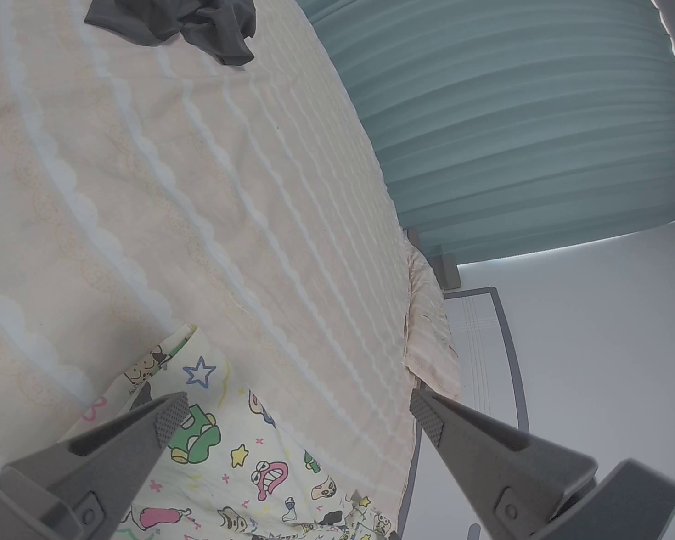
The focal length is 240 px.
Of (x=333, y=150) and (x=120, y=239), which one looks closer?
(x=120, y=239)

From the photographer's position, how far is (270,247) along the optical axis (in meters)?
0.27

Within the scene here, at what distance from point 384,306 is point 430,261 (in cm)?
111.5

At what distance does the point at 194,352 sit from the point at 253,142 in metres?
0.26

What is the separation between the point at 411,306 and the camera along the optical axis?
935 mm

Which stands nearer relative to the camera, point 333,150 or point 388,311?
point 333,150

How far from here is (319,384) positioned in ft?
1.01

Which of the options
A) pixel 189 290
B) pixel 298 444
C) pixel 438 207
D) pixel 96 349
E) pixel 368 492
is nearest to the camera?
pixel 96 349

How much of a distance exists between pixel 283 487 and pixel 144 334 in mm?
232

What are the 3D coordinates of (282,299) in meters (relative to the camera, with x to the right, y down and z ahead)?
(-0.064, 0.034, 0.273)

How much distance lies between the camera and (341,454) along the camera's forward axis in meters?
0.33

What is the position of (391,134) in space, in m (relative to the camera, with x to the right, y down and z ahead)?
(0.320, -0.749, 1.229)

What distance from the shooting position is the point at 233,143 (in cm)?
24.3

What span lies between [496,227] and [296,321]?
5.365ft

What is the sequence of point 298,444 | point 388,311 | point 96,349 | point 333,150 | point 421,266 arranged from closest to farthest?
1. point 96,349
2. point 298,444
3. point 333,150
4. point 388,311
5. point 421,266

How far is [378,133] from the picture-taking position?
1243 millimetres

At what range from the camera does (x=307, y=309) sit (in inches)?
12.50

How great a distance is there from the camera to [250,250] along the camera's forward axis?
0.24m

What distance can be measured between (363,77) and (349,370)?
1.36 meters

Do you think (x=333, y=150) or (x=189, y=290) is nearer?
(x=189, y=290)

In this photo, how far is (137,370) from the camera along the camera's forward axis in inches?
4.56

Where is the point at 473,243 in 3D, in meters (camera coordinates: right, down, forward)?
(0.941, -0.188, 1.560)

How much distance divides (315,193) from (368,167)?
1.810 ft
